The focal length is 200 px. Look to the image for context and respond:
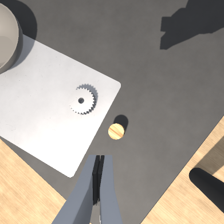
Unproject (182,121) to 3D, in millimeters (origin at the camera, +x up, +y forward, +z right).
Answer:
(-20, 420, 153)

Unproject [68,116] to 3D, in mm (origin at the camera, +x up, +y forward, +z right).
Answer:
(-10, 455, -100)

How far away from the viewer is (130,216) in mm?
417

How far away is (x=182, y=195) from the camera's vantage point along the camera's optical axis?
1053 millimetres

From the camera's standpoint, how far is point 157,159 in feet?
1.38

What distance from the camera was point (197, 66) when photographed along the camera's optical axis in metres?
0.43

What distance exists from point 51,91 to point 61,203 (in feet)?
2.91

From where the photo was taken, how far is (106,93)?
0.45 m

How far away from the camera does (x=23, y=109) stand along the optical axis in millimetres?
472

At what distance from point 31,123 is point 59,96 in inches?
3.60

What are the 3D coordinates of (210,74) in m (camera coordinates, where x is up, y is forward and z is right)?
(0.083, 0.421, 0.216)

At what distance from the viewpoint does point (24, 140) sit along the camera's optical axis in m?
0.46

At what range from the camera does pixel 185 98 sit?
1.390ft

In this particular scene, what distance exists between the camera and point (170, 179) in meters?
0.41
